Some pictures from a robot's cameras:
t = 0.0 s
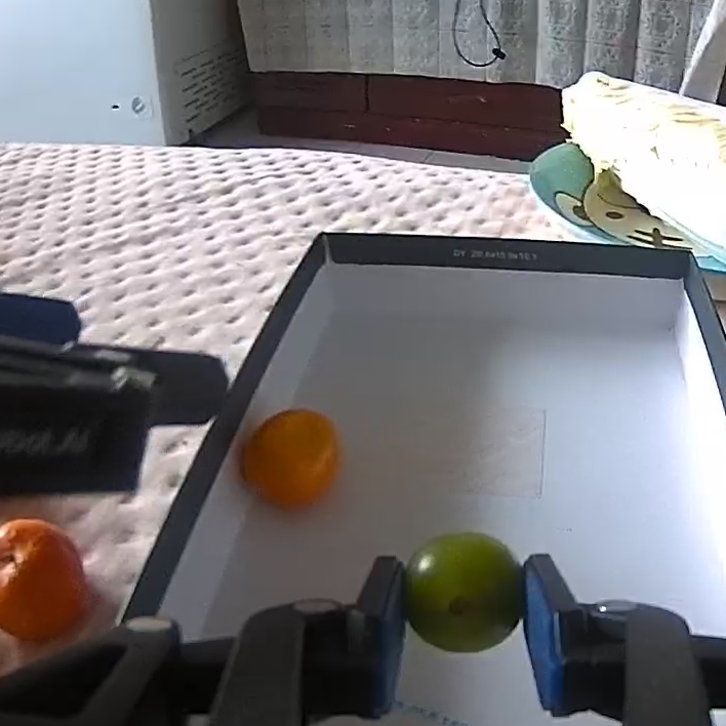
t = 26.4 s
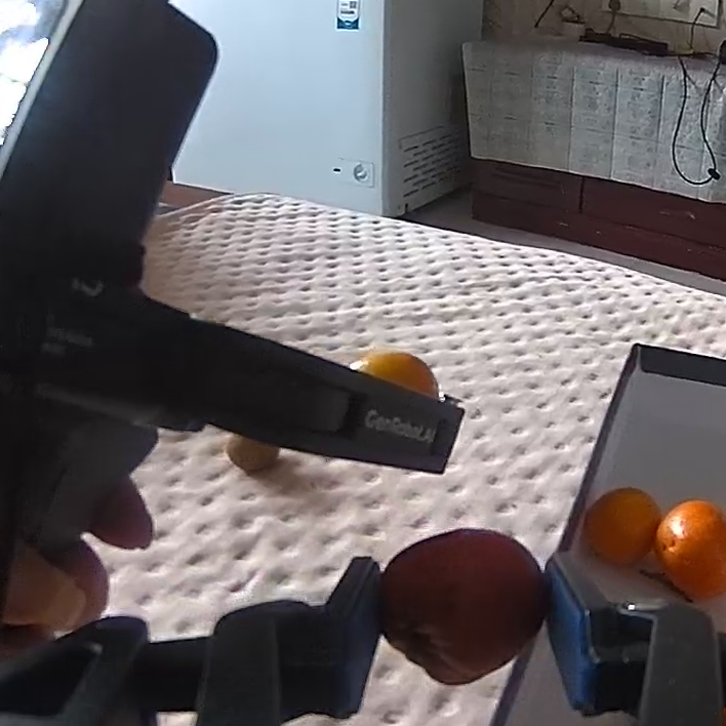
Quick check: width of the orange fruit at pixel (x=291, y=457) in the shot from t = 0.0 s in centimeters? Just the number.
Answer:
3.7
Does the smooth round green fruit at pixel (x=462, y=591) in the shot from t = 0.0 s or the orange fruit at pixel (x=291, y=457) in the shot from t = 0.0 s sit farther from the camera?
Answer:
orange fruit
